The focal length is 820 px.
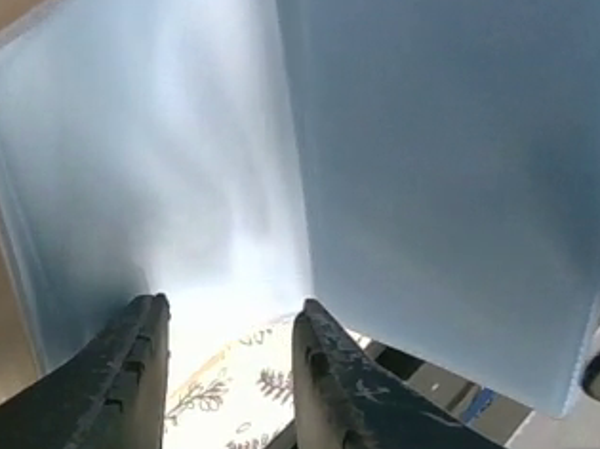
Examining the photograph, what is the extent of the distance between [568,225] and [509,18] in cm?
3.6

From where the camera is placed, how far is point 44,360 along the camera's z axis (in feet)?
0.42

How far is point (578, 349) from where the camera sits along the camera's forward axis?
0.478 feet

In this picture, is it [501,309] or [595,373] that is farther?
[501,309]

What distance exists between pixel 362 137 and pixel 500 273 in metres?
0.03

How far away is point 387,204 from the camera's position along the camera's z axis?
0.498 feet

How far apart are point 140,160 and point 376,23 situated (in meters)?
0.04

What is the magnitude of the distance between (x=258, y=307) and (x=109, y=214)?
51 millimetres

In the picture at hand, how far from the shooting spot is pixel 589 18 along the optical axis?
0.11 meters

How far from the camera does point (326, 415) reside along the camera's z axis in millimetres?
94

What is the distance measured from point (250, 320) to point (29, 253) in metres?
0.06

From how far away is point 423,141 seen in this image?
5.42 inches

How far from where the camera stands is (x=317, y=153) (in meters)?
0.15

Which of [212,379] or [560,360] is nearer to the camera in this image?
[560,360]

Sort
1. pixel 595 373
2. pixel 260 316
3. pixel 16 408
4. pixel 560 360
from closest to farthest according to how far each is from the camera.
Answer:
pixel 16 408 < pixel 595 373 < pixel 560 360 < pixel 260 316

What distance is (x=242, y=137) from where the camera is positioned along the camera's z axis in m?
0.14

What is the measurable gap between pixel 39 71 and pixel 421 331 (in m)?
0.09

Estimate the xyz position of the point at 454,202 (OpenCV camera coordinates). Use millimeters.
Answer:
(26, -4, 143)

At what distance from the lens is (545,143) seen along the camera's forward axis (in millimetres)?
126

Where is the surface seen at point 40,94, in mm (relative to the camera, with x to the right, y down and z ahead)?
(-35, -18, 108)

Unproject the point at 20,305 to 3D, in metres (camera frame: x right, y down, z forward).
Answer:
(-0.043, 0.012, 0.122)

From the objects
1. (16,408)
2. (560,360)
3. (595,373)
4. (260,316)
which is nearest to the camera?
(16,408)

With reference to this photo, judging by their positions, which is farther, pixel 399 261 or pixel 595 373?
pixel 399 261
